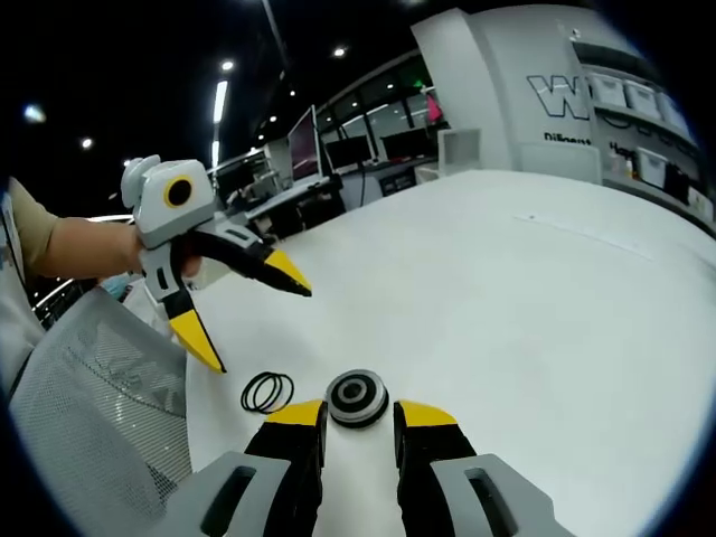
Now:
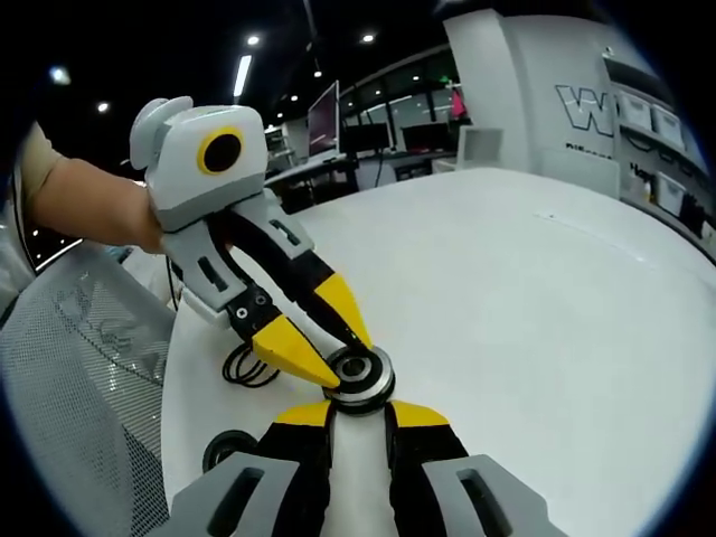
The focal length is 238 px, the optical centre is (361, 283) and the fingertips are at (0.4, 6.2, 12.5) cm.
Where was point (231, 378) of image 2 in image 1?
[249, 407]
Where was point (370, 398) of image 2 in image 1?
[367, 415]
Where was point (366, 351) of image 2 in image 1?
[362, 376]
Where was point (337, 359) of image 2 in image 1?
[337, 384]
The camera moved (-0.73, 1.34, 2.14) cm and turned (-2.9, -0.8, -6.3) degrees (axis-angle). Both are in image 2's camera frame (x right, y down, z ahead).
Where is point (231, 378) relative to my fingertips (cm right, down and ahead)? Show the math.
Match in image 1: (249, 407)
Lens distortion: too large to triangulate
Depth by eye ≈ 15.3 cm
Right of the camera ≈ -10.0 cm
Down from the camera ≈ 7.3 cm
Offset = (right, down, depth) - fingertips = (-10.0, 7.3, 15.3) - (0.4, 6.2, 12.5) = (-10.4, 1.1, 2.8) cm
Between the fingers? no
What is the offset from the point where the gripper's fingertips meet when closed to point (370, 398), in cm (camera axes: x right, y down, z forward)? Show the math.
Match in image 1: (367, 415)
Lens distortion: too large to triangulate
Depth by eye ≈ 11.4 cm
Right of the camera ≈ 0.5 cm
Down from the camera ≈ 6.0 cm
Offset = (right, down, depth) - fingertips = (0.5, 6.0, 11.4) - (0.4, 6.2, 12.5) = (0.1, -0.2, -1.1) cm
Between the fingers? yes
